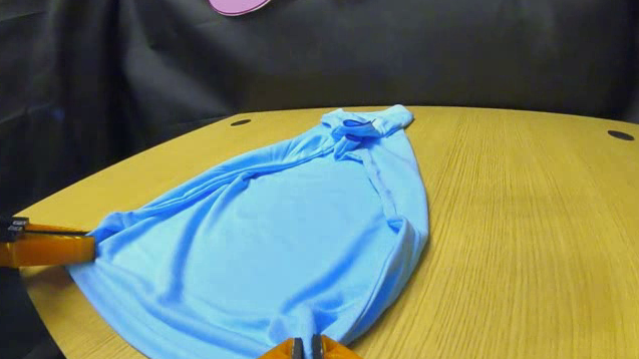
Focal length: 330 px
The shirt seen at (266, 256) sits 9.7 in from the camera.
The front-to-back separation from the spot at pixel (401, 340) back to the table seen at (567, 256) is 1.2 in.
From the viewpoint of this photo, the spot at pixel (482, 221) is 9.6 in away.
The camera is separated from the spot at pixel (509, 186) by 11.5 in.
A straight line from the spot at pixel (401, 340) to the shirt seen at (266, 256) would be 5.2 in long.
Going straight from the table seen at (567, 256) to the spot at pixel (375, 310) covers 6.1 in.
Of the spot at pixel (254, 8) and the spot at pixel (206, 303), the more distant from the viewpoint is the spot at pixel (254, 8).
